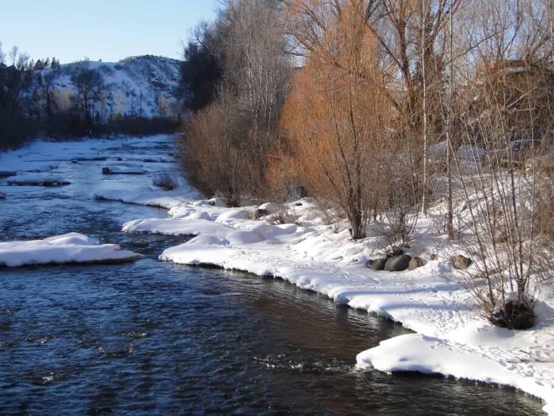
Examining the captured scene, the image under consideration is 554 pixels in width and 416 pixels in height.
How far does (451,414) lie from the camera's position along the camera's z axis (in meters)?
7.20

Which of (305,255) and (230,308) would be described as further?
(305,255)

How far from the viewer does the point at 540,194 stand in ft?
30.8

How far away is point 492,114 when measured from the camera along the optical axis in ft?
30.0

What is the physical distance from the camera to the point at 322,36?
1654 cm

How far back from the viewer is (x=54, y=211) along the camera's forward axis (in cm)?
2290

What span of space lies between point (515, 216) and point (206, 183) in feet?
59.8

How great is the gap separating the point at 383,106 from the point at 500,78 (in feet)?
12.4

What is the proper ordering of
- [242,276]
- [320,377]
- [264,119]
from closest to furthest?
[320,377]
[242,276]
[264,119]

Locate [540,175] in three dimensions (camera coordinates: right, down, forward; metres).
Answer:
(4.08, -0.50, 9.28)

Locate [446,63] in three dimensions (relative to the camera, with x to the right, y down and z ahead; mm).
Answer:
(3521, -2996, 12457)

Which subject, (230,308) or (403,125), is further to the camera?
(403,125)

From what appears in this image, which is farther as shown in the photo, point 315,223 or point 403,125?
point 315,223

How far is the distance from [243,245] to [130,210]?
31.3ft

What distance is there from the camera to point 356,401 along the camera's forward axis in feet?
24.5

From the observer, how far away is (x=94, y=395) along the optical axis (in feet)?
24.5

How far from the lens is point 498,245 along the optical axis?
31.4 ft

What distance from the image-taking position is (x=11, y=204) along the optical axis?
80.7ft

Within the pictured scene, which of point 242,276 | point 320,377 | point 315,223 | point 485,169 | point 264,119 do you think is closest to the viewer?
point 320,377

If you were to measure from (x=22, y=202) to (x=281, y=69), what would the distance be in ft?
41.1

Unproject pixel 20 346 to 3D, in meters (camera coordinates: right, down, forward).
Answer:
(-3.86, 2.08, 8.96)

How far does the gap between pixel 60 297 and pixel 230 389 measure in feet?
17.8

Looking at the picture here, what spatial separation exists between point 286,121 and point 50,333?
1121cm
